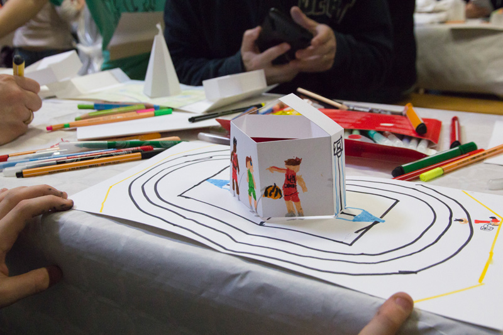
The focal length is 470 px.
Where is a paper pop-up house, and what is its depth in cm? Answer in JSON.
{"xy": [288, 163], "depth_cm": 39.0}
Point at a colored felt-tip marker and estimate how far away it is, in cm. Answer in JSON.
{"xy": [86, 164], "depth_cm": 53.1}
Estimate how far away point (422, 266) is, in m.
0.34
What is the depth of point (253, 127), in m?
0.44
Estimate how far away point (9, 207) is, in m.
0.43
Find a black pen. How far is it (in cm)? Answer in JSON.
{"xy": [221, 113], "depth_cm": 69.9}
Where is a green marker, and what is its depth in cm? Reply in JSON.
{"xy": [116, 144], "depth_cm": 57.1}
